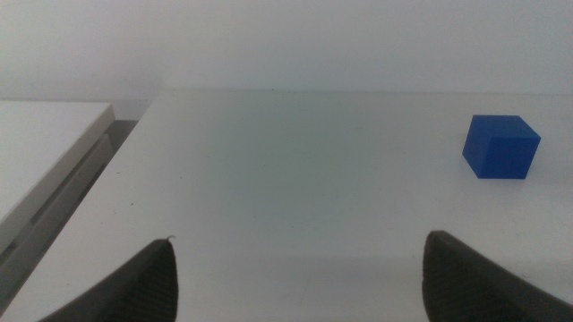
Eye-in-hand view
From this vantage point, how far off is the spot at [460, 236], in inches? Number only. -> 13.9
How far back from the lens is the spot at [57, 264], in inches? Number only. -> 12.7
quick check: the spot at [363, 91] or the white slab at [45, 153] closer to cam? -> white slab at [45, 153]
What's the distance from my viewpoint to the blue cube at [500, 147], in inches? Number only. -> 16.0
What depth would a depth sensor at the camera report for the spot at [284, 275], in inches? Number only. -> 12.3
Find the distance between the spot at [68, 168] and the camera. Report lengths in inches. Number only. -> 18.0
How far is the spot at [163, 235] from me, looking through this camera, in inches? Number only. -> 13.8
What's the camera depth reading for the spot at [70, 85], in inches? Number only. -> 24.0
